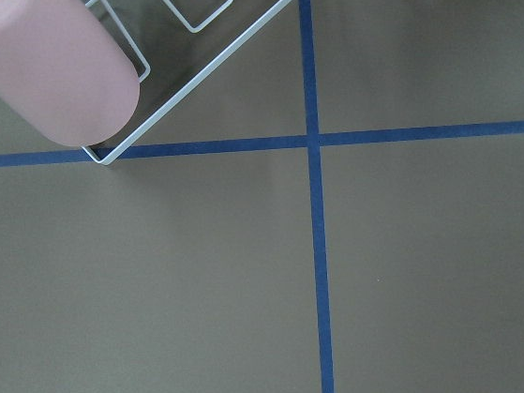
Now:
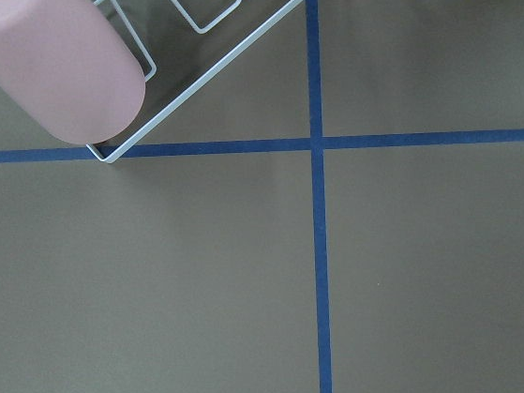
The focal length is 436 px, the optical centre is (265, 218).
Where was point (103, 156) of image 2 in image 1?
[99, 158]
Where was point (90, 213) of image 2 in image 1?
[88, 215]
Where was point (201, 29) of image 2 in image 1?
[194, 28]
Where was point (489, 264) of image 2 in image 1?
[489, 257]
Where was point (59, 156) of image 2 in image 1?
[55, 159]
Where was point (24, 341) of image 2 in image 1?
[25, 345]
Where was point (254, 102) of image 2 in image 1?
[249, 101]
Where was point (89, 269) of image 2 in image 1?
[88, 271]
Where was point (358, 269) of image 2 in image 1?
[357, 266]
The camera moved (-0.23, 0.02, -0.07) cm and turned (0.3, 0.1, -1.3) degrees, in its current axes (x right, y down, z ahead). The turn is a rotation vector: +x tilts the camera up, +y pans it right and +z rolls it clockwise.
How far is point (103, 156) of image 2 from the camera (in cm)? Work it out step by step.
Match in image 1: (99, 158)
Lens distortion: small
With the camera's turn undone = (99, 158) rotated by (-0.3, -0.1, 1.3) degrees = (100, 157)
Disparity in x = 100 − 103 = -3 px, too small to triangulate
Depth ≈ 35.3 cm
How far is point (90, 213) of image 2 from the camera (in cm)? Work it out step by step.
Match in image 1: (88, 215)
Lens distortion: small
With the camera's turn undone = (88, 215) rotated by (-0.3, -0.1, 1.3) degrees = (87, 213)
Disparity in x = 87 − 90 = -3 px, too small to triangulate
Depth ≈ 35.4 cm
